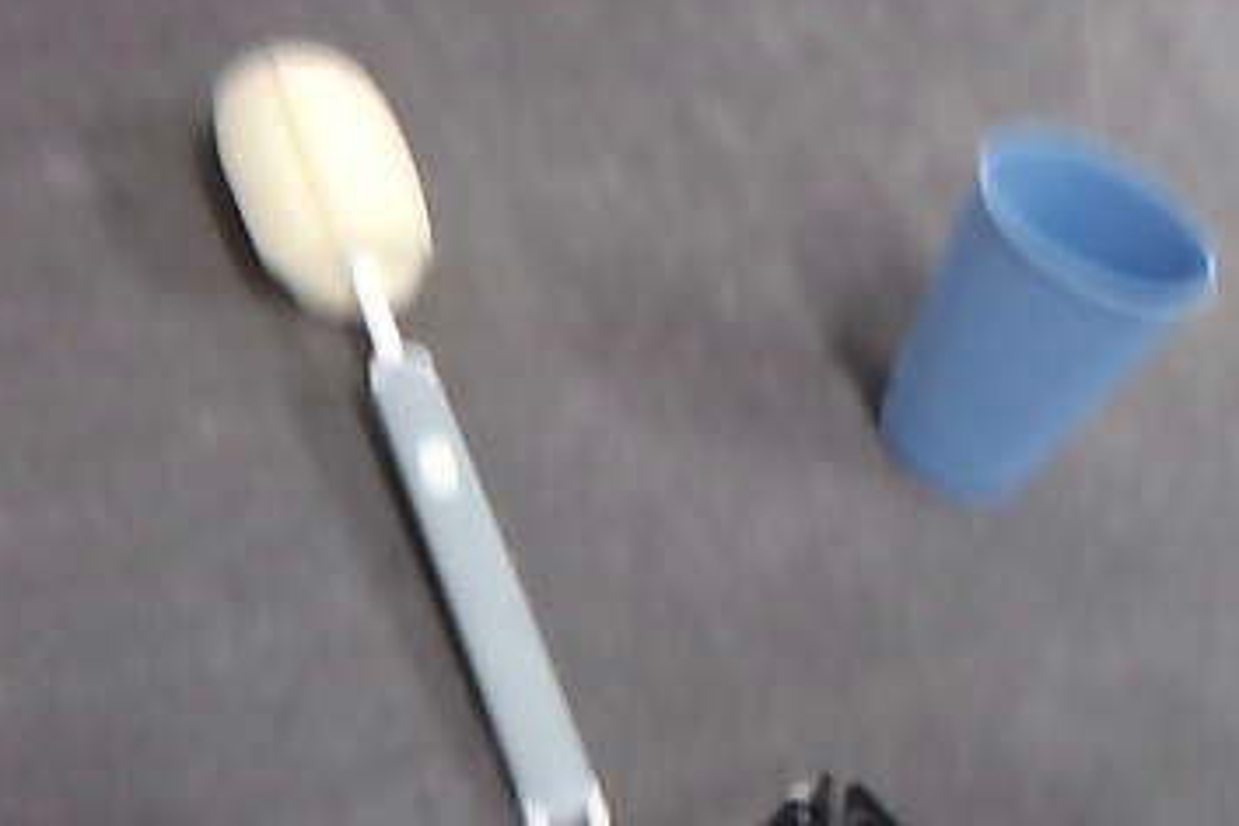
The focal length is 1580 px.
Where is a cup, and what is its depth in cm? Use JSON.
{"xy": [1079, 292], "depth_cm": 47.3}
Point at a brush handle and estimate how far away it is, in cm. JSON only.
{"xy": [561, 796], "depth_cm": 39.4}
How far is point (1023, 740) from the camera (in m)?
0.478
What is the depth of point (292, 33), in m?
0.569
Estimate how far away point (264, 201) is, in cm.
46.4
